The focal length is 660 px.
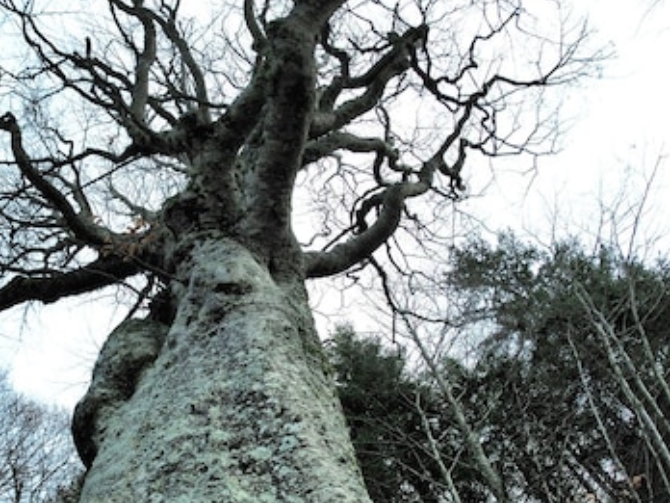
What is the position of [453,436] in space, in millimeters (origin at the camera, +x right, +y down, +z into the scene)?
(2046, 3256, 11723)

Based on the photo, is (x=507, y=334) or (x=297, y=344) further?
(x=507, y=334)

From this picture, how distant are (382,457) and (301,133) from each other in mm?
8158

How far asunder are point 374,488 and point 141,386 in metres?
8.26

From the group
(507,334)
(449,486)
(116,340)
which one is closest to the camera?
(116,340)

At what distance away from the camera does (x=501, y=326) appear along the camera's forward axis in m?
11.9

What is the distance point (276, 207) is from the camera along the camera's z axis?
5.25 m

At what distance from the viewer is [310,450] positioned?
3.39 meters

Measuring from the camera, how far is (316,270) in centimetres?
649

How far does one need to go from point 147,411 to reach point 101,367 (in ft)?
3.96

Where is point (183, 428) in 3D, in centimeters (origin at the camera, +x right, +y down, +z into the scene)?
(-84, 99, 355)

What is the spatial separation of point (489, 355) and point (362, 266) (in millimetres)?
4311

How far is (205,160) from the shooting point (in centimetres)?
566

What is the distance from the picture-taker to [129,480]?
3.39m

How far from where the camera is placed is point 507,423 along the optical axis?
1150 cm

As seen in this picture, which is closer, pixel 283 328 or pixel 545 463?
pixel 283 328

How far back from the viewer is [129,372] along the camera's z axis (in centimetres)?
481

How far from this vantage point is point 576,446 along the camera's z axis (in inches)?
427

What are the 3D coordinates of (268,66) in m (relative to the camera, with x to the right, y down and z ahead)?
(-0.50, -1.32, 4.91)

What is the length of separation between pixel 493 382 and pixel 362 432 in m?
2.45

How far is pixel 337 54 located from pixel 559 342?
6.43 m

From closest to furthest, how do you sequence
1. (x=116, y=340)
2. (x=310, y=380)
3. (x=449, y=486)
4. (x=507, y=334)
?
(x=310, y=380), (x=116, y=340), (x=449, y=486), (x=507, y=334)

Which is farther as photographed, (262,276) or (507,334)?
(507,334)
